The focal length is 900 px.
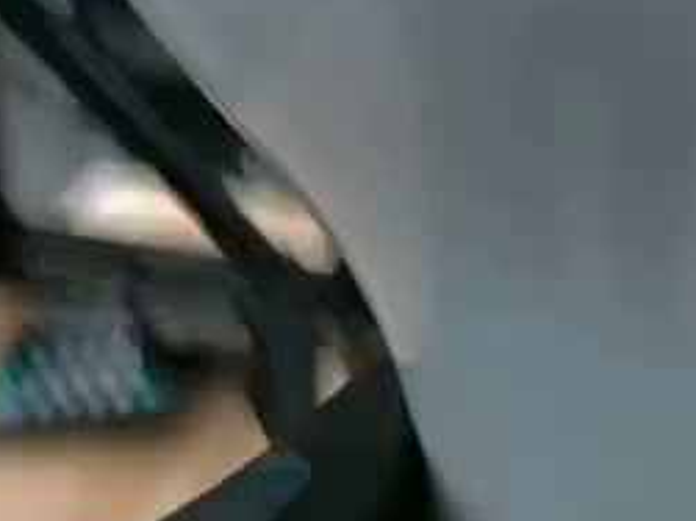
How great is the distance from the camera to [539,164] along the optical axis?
6.0cm

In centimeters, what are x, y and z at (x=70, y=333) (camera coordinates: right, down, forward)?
(-16.0, 4.2, 57.5)

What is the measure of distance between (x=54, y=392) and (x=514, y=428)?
1.630 feet

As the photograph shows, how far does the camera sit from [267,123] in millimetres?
70

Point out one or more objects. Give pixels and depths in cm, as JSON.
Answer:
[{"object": "bulb", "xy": [691, 120], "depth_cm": 5.4}]

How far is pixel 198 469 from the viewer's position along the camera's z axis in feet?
1.689

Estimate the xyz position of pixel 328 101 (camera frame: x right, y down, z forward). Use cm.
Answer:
(-0.1, -1.1, 6.5)

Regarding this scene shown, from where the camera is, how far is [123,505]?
1.610 feet

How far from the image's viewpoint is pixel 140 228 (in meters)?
0.703

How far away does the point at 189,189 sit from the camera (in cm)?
58.0

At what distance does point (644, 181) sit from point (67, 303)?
58.1 centimetres

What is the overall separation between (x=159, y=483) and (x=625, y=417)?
1.525ft

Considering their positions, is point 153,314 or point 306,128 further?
point 153,314

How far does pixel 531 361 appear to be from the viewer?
68 mm

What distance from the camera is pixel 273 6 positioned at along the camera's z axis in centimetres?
6.3
